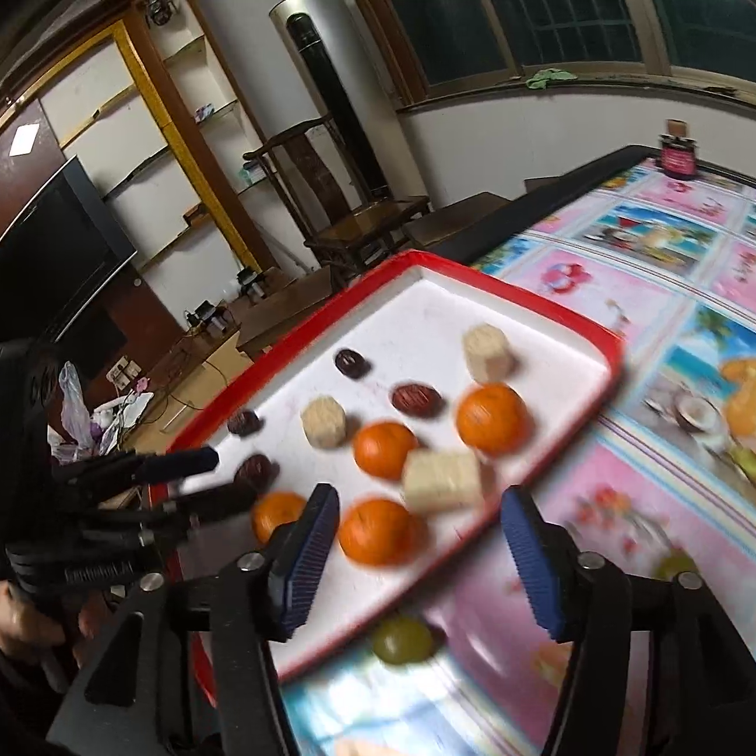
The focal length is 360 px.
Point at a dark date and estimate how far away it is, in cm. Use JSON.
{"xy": [416, 399], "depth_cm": 20.6}
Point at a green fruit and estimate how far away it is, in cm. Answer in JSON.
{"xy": [403, 639], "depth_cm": 12.6}
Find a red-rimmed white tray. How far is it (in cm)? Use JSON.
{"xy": [407, 315], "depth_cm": 28.6}
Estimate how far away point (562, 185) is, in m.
0.40
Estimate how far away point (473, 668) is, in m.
0.12
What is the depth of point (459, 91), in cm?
124.0
